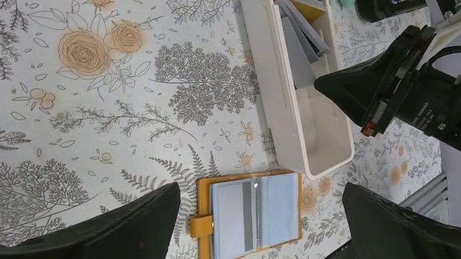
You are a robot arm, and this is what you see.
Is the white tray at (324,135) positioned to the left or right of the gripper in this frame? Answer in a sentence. The white tray lies to the gripper's right.
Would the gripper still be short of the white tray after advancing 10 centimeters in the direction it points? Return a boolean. true
